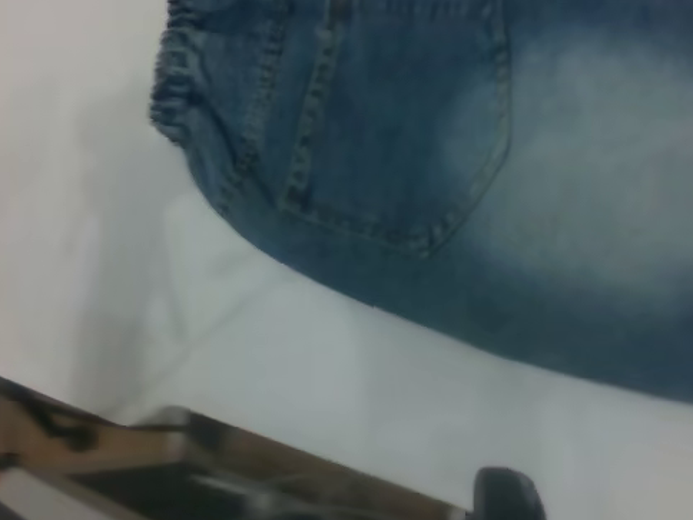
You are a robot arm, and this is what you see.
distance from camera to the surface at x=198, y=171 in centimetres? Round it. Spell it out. fifty-three centimetres
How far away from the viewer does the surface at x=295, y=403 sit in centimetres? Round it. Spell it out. forty-seven centimetres
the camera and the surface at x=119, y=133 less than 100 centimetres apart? yes
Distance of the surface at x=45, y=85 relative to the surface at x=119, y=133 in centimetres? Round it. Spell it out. twelve centimetres
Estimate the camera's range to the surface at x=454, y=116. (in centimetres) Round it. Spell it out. forty-one centimetres
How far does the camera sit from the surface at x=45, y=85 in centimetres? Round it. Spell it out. sixty-nine centimetres
